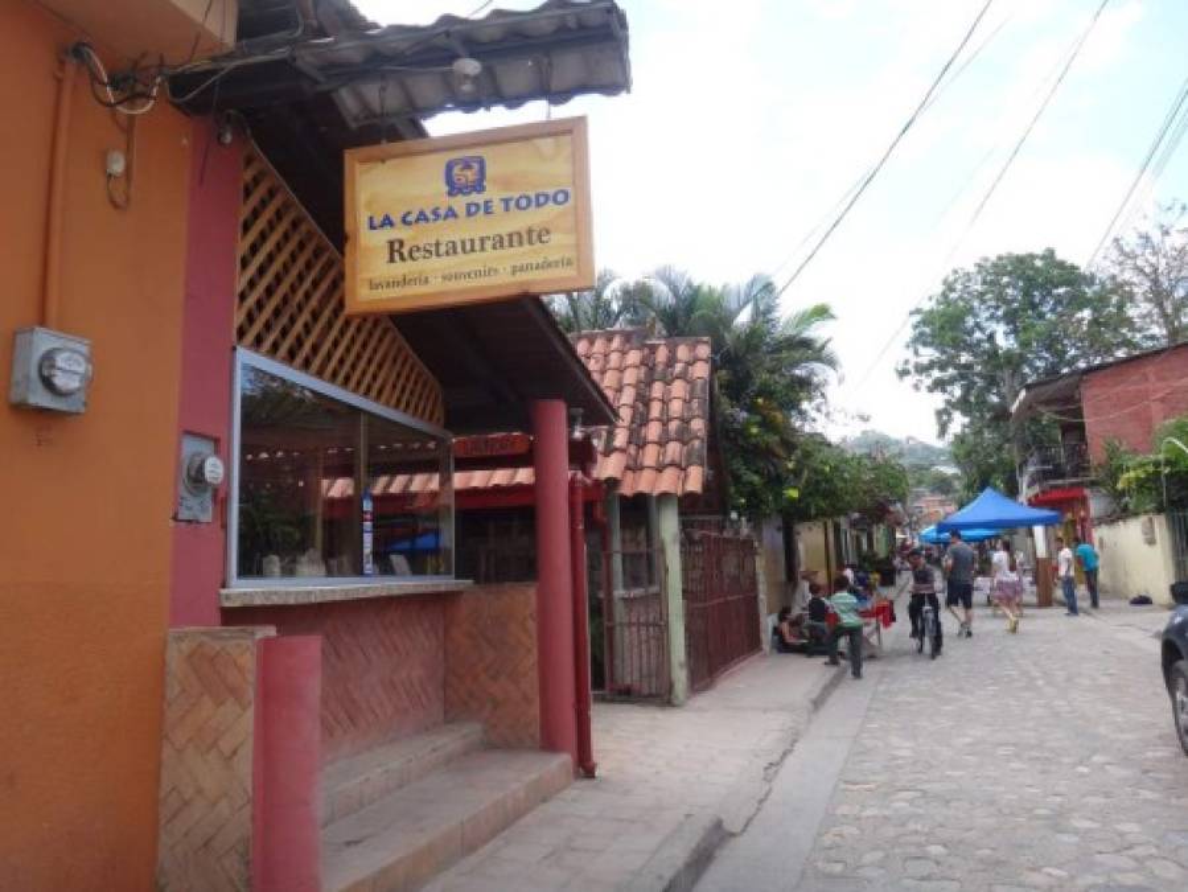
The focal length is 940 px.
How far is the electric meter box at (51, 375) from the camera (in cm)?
336.9
